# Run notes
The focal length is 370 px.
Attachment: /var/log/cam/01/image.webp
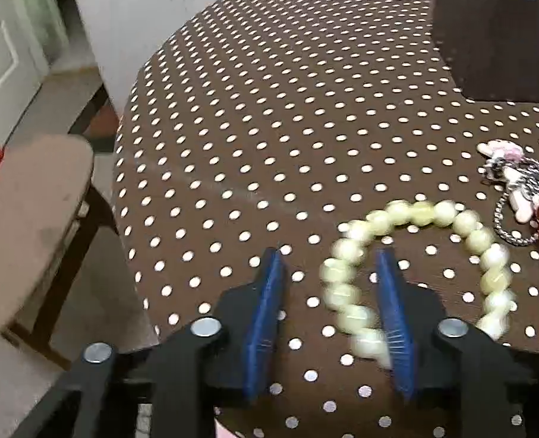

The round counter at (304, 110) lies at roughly eighteen centimetres from the camera.
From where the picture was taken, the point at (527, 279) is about eleven centimetres away.
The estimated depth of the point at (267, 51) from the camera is twenty-three centimetres.
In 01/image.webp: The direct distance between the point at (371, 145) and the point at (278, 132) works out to four centimetres.
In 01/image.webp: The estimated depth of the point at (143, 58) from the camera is one hundred eight centimetres.
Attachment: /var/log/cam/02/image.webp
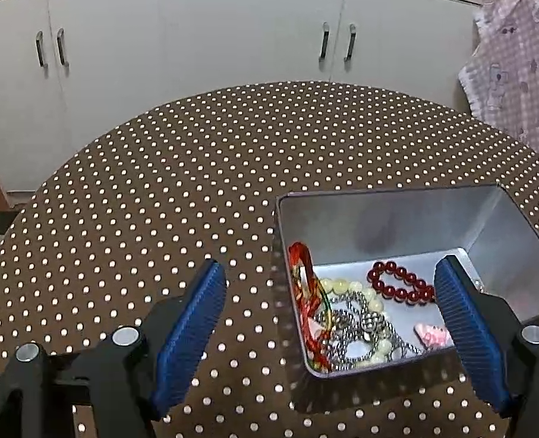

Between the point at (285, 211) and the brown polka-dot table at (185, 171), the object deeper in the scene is the brown polka-dot table at (185, 171).
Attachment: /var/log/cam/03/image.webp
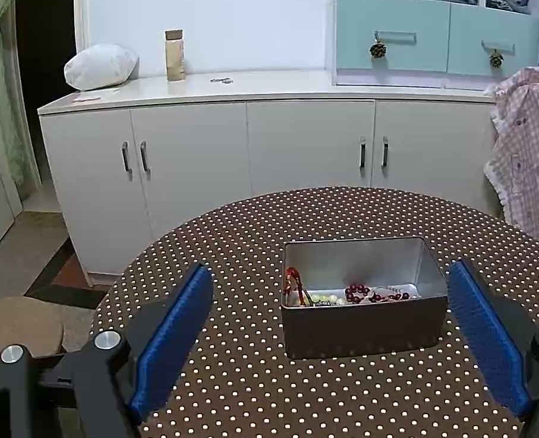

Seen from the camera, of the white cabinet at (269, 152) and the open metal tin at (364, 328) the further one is the white cabinet.
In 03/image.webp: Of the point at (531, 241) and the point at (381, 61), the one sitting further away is the point at (381, 61).
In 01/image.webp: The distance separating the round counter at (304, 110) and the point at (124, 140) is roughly ten centimetres.
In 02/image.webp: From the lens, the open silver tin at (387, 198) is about nineteen centimetres away.
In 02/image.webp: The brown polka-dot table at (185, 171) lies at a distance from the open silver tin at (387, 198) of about seventeen centimetres.
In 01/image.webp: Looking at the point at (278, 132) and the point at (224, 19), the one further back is the point at (224, 19).
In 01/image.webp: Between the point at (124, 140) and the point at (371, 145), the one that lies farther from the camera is the point at (124, 140).
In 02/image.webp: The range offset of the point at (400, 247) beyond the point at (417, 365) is ten centimetres.
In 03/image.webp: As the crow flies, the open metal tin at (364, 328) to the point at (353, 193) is thirty-two centimetres.
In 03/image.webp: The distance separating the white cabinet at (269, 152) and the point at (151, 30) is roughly eighty-two centimetres.
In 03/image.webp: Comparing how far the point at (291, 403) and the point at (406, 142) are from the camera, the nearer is the point at (291, 403).
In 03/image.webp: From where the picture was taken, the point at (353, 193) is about fifty-eight centimetres away.
